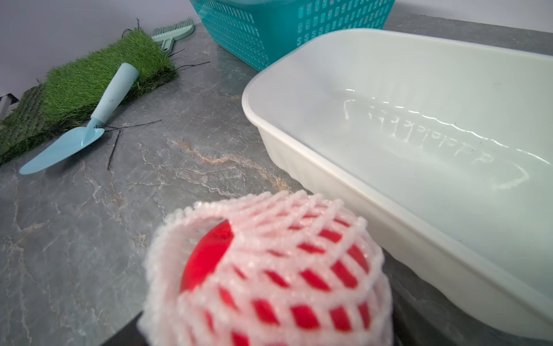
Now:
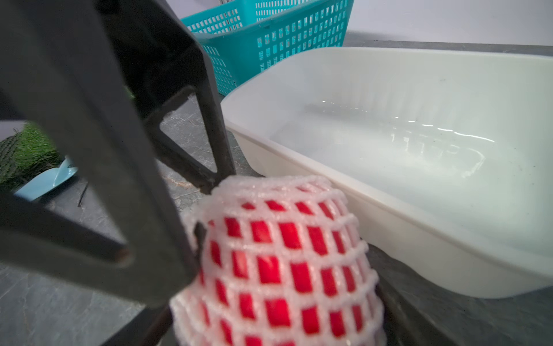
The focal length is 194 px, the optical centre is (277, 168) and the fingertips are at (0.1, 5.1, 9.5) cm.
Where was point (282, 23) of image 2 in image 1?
out of view
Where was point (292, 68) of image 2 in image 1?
[324, 50]
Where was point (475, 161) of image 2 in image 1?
[514, 176]
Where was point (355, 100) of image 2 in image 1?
[387, 94]
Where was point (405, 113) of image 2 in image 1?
[442, 116]
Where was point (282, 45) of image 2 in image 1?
[323, 17]
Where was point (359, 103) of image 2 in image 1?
[391, 98]
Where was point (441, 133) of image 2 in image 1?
[480, 142]
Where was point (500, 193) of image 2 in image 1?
[539, 216]
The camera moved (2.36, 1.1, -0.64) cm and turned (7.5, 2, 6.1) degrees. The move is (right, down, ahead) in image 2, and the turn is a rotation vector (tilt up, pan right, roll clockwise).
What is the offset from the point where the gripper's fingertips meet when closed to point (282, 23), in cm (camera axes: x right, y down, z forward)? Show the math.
Same point in image 1: out of view, so can't triangulate
Depth by eye ≈ 21.9 cm
Right of the camera ≈ 0.5 cm
Down from the camera ≈ -15.2 cm
From the fingertips = (right, down, depth) - fingertips = (0.5, -15.2, 21.9) - (0.1, 5.1, 9.5) = (0.4, -20.3, 12.4) cm
Would the fingertips close on that exact spot? no
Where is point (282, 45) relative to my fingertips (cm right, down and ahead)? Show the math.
Same point in image 1: (323, 17)
Lens distortion: small, but non-square pixels can throw off triangulation
Depth by eye ≈ 24.1 cm
Right of the camera ≈ 0.5 cm
Down from the camera ≈ -14.1 cm
From the fingertips = (right, down, depth) - fingertips = (0.5, -14.1, 24.1) - (0.1, 5.1, 9.5) = (0.4, -19.2, 14.6) cm
Would the fingertips close on that exact spot? no
